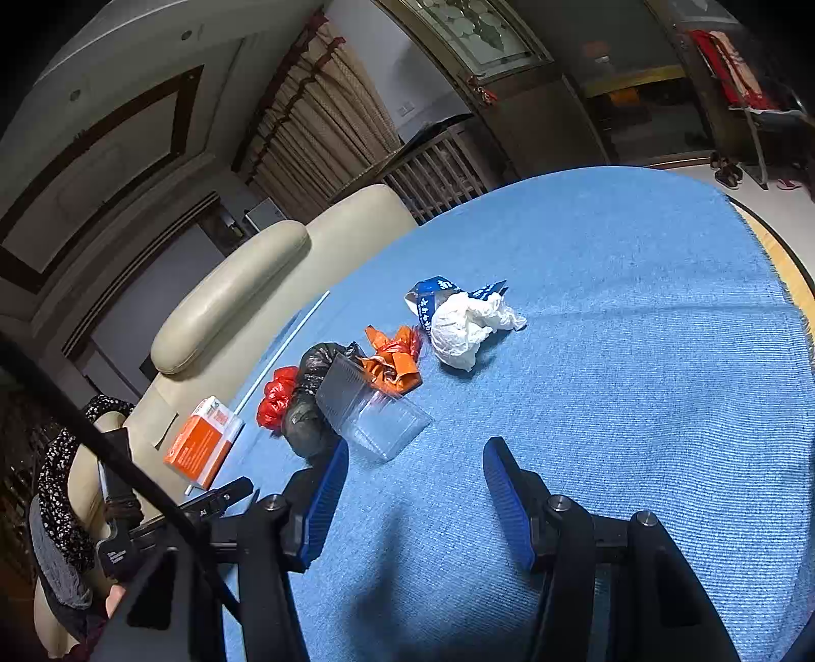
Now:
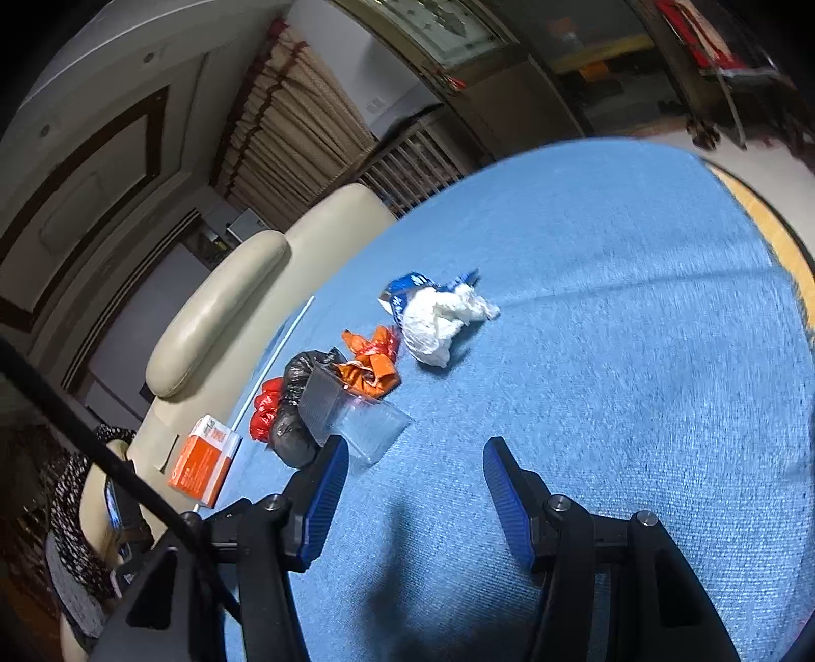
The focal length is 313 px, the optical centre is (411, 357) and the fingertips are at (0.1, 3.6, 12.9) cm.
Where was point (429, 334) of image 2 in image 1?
[459, 336]
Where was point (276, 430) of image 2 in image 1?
[291, 416]
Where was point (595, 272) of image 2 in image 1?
[621, 294]
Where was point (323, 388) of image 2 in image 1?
[343, 380]
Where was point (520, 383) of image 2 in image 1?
[545, 393]
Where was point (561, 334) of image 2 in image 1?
[586, 350]
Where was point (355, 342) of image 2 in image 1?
[377, 338]
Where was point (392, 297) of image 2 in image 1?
[419, 298]
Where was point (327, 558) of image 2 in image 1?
[332, 552]
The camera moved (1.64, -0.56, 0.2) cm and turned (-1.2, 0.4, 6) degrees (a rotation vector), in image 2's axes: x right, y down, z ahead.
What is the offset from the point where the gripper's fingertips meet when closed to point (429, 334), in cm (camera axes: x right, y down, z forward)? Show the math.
In image 1: (459, 336)
Lens distortion: small
Without the rotation = (459, 336) rotated by (1.2, -0.4, -6) degrees = (454, 325)
Disparity in x = 454 - 429 = 25 px
Pixels from centre = 454 - 411 = 43 px
Depth = (focal length * move right - pixels from centre * move ahead) / disparity = (313 * 1.64 - 43 * 0.2) / 25 = (513.32 - 8.6) / 25 = 504.72 / 25 = 20.2 cm
Right of the camera = (x - centre x) * depth / focal length = (429 - 411) * 20.2 / 313 = 1.2 cm
Down from the camera = (y - centre y) * depth / focal length = (334 - 357) * 20.2 / 313 = -1.5 cm
Offset = (right, down, depth) - fingertips = (1.2, -1.5, 20.2) - (0.1, 3.6, 12.9) = (1.1, -5.1, 7.3) cm
Is that point where the fingertips would close? no
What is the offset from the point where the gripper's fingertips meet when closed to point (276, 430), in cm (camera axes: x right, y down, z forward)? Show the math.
In image 1: (291, 416)
Lens distortion: too large to triangulate
Estimated depth ~ 23.0 cm
Right of the camera ~ -10.8 cm
Down from the camera ~ 5.8 cm
Offset = (right, down, depth) - fingertips = (-10.8, 5.8, 23.0) - (0.1, 3.6, 12.9) = (-10.9, 2.2, 10.1) cm
Is that point where the fingertips would close? no
